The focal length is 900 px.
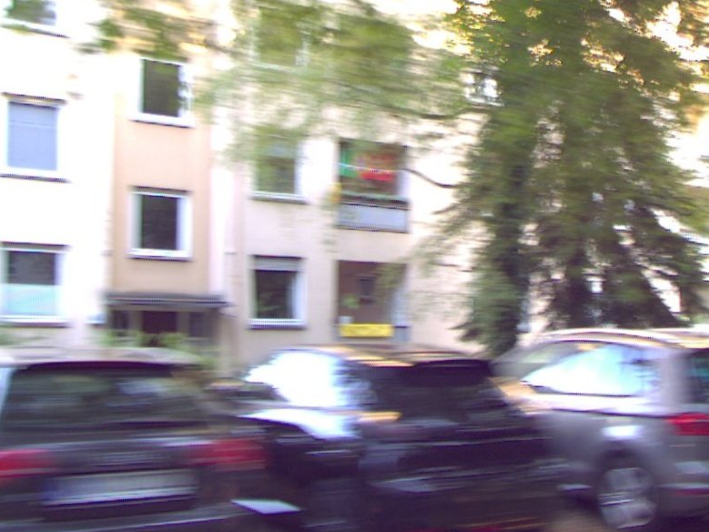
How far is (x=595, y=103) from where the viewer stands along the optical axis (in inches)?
295

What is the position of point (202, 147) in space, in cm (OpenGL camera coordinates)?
(-333, 249, -2012)

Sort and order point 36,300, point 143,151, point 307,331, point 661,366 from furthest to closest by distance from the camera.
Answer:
point 307,331 → point 143,151 → point 36,300 → point 661,366

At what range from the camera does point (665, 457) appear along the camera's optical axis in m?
6.47

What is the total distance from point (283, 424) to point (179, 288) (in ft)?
50.3

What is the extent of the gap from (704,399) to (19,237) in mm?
14810

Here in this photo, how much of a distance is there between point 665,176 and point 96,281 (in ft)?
37.2

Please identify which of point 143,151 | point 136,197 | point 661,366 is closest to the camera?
point 661,366

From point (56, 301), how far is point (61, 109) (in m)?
3.70

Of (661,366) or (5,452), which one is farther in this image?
(661,366)

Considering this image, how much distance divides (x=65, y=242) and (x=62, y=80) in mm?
11015

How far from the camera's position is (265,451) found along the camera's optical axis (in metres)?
4.84

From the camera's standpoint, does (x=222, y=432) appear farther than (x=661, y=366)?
No

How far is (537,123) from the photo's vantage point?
10476mm

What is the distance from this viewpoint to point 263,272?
23040 millimetres

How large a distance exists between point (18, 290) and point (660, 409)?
47.9ft

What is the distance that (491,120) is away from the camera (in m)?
9.84

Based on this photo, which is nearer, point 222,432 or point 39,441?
point 39,441

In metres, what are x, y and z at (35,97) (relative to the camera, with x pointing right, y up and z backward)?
(-6.32, 3.19, -18.49)

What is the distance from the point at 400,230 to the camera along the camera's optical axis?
22.0 meters

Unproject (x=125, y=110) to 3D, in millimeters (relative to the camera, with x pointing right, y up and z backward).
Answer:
(-4785, 3102, -19327)

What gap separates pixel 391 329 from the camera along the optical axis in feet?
71.6

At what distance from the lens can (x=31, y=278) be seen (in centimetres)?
1822
